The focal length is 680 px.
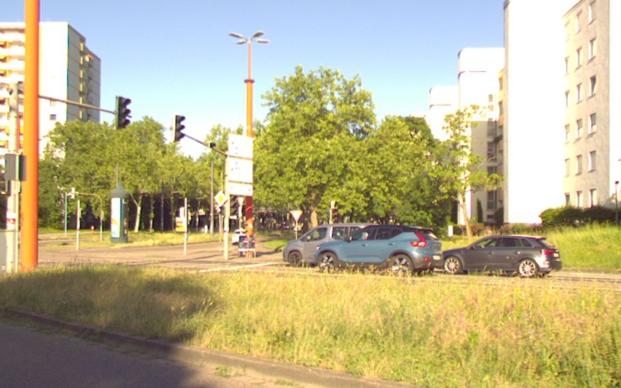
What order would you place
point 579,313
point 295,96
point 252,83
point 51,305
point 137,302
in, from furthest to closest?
point 295,96 → point 252,83 → point 51,305 → point 137,302 → point 579,313

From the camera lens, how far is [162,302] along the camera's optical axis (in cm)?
951

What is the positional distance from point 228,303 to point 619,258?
25692mm

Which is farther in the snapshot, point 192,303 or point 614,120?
point 614,120

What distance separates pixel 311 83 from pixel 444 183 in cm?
2161

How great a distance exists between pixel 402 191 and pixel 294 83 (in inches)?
529

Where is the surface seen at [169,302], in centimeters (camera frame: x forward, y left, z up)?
(945, 199, -149)

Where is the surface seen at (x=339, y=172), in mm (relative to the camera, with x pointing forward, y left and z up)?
(57004, -2352, 1711)

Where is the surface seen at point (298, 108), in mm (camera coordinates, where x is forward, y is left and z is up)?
(59949, 1082, 7304)

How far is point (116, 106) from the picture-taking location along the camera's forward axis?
24.5m

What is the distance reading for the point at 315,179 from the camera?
57.8 metres

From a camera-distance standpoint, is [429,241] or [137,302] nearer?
[137,302]

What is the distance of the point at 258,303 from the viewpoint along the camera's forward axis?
9414 mm

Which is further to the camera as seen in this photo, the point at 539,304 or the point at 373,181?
the point at 373,181

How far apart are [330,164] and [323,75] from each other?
934 cm

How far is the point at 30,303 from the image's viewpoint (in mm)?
10040

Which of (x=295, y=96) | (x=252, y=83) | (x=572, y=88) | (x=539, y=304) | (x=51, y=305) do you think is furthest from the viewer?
(x=295, y=96)

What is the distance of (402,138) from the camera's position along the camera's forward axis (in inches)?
2453

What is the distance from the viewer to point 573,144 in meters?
55.2

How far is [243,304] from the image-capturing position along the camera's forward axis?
936cm

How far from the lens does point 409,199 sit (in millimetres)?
54185

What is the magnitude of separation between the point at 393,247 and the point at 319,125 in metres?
40.4

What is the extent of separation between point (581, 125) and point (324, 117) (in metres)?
22.2
